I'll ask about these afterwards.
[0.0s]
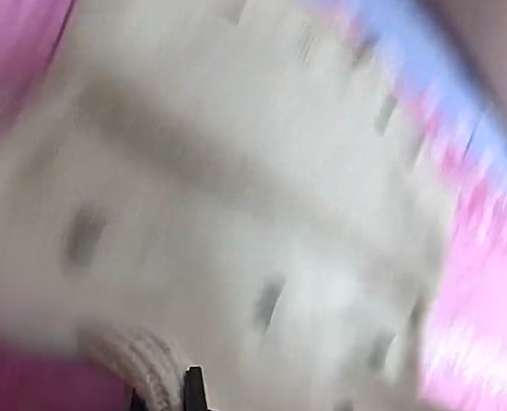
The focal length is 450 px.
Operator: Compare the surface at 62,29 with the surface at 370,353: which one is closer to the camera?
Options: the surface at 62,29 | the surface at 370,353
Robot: the surface at 62,29
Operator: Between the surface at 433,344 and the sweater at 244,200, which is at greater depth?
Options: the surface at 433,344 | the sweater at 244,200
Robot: the surface at 433,344
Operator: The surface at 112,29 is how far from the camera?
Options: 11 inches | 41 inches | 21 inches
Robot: 11 inches
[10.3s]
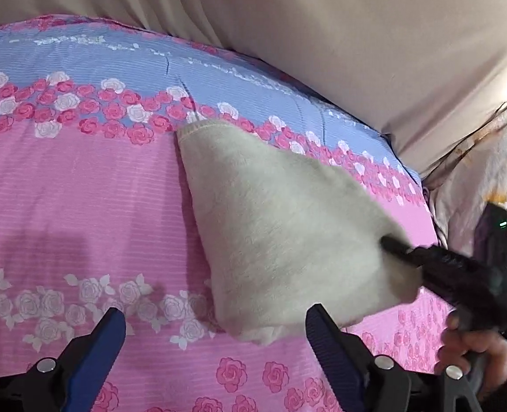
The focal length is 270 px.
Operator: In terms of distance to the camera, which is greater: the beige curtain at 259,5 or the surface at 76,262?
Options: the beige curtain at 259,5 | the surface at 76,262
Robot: the beige curtain at 259,5
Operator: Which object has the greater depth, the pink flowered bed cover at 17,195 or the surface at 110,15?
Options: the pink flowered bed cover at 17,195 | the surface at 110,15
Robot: the surface at 110,15
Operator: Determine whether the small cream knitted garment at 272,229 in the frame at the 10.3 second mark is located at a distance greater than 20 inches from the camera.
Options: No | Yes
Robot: No
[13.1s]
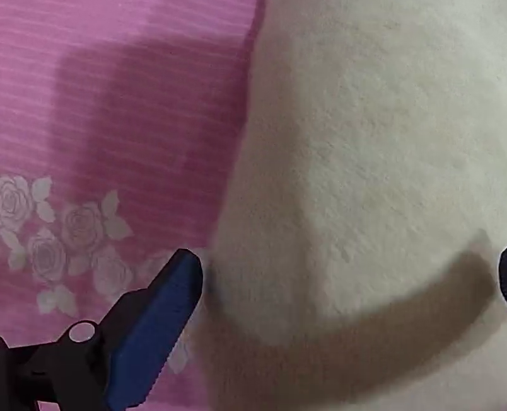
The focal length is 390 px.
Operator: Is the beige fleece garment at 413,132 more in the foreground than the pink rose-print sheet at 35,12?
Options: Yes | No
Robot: Yes
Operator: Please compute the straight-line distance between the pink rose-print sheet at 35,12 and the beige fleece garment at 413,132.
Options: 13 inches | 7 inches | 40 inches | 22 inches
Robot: 7 inches
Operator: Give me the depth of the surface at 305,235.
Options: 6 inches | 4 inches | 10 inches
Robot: 4 inches
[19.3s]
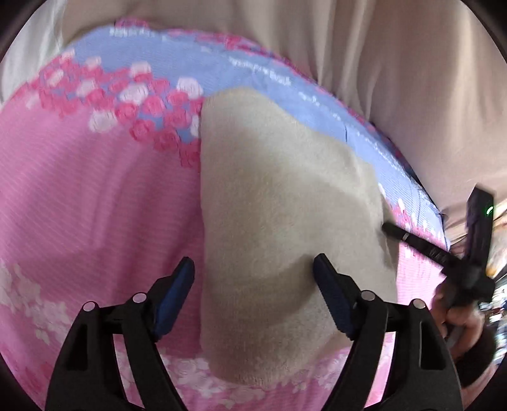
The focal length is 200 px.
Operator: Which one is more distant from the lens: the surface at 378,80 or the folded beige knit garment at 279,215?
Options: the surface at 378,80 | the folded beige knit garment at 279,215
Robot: the surface at 378,80
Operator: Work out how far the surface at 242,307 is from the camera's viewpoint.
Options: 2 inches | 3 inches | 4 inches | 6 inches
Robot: 4 inches
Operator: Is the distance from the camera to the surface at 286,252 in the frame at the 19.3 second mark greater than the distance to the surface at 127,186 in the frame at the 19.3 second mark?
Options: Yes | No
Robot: No
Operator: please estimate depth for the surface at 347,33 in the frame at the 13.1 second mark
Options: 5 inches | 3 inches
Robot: 5 inches
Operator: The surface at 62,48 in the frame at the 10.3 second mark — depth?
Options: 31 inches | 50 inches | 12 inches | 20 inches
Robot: 12 inches
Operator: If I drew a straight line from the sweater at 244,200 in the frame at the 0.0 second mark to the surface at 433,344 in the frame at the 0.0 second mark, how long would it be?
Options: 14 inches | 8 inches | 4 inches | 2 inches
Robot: 14 inches
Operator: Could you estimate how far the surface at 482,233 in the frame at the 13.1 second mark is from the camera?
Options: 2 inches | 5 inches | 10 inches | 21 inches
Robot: 5 inches
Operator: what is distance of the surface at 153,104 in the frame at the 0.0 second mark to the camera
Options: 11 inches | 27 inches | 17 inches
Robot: 11 inches
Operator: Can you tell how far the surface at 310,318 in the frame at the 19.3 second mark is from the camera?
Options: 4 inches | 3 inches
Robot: 4 inches
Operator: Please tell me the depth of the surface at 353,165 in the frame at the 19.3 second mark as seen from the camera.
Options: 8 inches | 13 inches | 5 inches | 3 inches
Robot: 8 inches
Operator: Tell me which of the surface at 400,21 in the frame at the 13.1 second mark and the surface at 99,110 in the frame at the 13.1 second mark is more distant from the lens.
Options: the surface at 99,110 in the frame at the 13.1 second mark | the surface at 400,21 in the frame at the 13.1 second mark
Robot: the surface at 99,110 in the frame at the 13.1 second mark
